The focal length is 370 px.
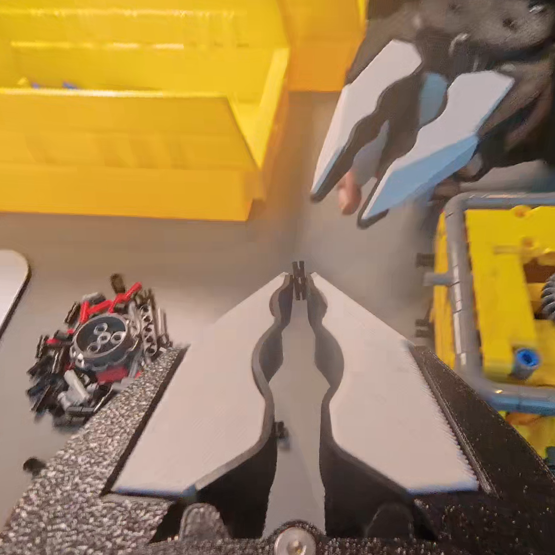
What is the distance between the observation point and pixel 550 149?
308mm

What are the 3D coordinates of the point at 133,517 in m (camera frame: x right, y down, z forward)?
(-0.023, 0.039, 0.058)

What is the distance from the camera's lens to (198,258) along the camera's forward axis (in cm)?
28.5

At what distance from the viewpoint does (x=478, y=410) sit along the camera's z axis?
7.3 cm

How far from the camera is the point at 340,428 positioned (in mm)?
71

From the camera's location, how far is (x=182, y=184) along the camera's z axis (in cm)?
28.1

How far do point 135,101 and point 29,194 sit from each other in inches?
5.57

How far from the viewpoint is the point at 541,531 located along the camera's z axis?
0.051 m

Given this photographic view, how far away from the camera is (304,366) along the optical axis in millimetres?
220

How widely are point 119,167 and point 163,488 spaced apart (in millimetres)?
255

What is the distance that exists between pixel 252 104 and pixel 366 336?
0.384 metres

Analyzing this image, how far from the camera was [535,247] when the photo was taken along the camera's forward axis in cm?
12.9

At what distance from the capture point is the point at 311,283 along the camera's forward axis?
126 mm

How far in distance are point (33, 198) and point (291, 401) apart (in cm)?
26.1

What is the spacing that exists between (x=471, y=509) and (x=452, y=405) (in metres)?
0.023

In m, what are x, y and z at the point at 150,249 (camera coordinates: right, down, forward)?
(-0.095, -0.018, 0.295)

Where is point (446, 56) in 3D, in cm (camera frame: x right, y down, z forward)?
(9.1, -11.5, 20.5)
